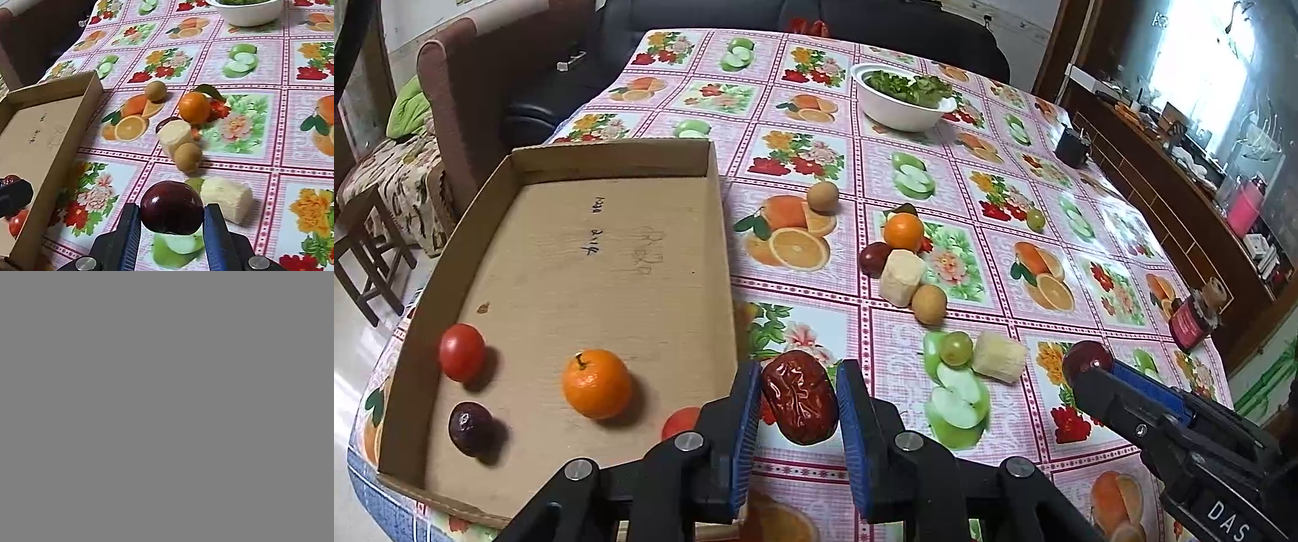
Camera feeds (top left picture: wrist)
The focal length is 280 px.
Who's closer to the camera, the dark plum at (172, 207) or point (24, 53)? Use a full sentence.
Of the dark plum at (172, 207) and point (24, 53), the lower depth value goes to the dark plum at (172, 207).
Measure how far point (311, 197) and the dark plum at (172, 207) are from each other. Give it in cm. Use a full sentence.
Measured point to point, point (311, 197) and the dark plum at (172, 207) are 13.8 cm apart.
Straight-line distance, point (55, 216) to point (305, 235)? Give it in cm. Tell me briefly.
As the crow flies, point (55, 216) to point (305, 235) is 23.4 cm.
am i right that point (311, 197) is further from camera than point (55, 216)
No.
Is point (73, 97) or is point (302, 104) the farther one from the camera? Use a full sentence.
Of the two, point (73, 97) and point (302, 104), the farther is point (73, 97).
